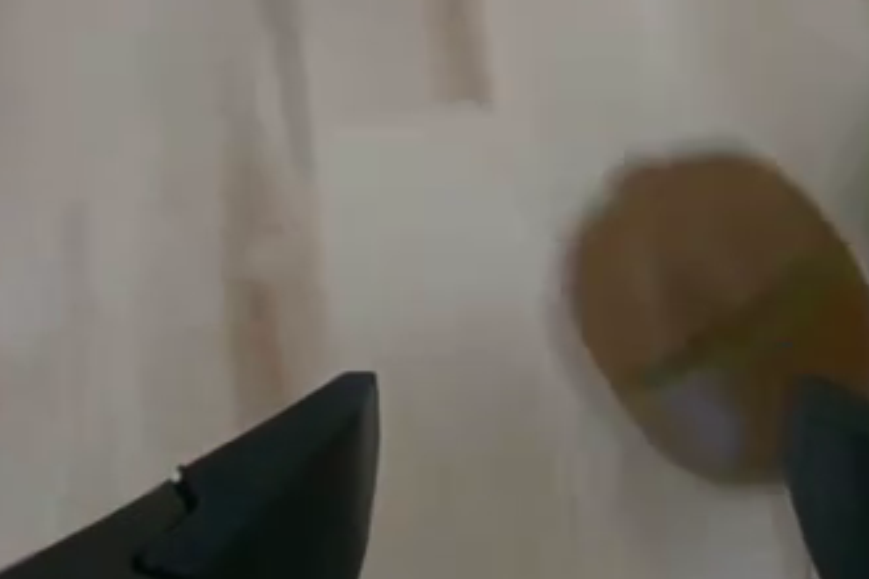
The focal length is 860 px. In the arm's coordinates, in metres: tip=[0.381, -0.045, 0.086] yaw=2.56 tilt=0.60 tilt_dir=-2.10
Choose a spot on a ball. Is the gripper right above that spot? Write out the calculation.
Ball: at (728, 314)
Going straight down, the gripper lands at: (565, 440)
Error right in the picture ≈ 0.030 m
Error up in the picture ≈ 0.021 m
Picture right, in the arm's axes = (cos(yaw), sin(yaw)) = (cos(2.56), sin(2.56)) = (-0.836, 0.549)
Picture up, in the arm's axes = (-sin(yaw), cos(yaw)) = (-0.549, -0.836)
Move = error right · picture right + error up · picture up = 0.030 · (-0.836, 0.549) + 0.021 · (-0.549, -0.836) = (-0.037, -0.001) m
Goal = tip + move = (0.381, -0.045) + (-0.037, -0.001) = (0.344, -0.046) m
Length of the move = √((-0.037)² + (-0.001)²) = 0.037 m
Lined up (within 0.02 m)? 0.037 ≥ 0.02, so no
